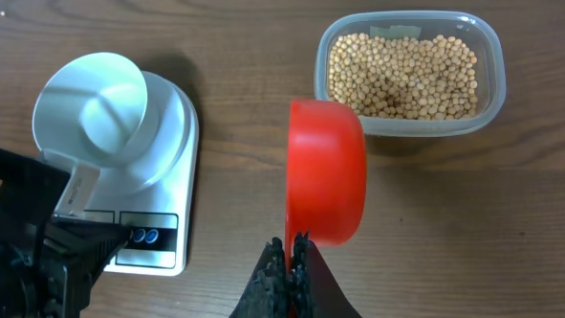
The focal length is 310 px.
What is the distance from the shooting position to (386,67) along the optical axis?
0.987 ft

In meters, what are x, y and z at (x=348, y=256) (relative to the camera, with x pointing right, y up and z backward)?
(0.066, -0.096, -0.309)

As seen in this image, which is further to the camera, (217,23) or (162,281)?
(217,23)

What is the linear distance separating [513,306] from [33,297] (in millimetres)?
392

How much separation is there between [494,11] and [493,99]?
174 mm

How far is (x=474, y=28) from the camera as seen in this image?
27.9cm

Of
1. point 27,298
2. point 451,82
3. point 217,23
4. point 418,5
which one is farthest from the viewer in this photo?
point 217,23

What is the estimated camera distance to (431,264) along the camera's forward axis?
297 mm

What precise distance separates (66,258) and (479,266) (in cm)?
34.8

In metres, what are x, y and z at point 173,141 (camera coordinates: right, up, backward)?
(-0.115, 0.019, -0.326)

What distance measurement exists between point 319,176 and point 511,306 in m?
0.297

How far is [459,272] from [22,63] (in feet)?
1.970

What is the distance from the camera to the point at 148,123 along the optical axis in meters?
0.299

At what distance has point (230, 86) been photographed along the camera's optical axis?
37.6cm

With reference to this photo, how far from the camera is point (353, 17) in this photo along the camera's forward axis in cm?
29.5

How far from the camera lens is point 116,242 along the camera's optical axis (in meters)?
0.301

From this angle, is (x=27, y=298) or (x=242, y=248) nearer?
(x=27, y=298)

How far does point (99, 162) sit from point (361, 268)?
11.26 inches

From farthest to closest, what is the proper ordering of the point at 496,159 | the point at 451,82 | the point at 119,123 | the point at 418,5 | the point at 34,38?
the point at 34,38, the point at 418,5, the point at 119,123, the point at 496,159, the point at 451,82

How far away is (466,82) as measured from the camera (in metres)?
0.290

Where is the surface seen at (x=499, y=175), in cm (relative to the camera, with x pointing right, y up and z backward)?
(21.8, -1.7, -31.0)

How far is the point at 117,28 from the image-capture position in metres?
0.424

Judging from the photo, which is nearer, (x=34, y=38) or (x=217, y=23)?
(x=217, y=23)
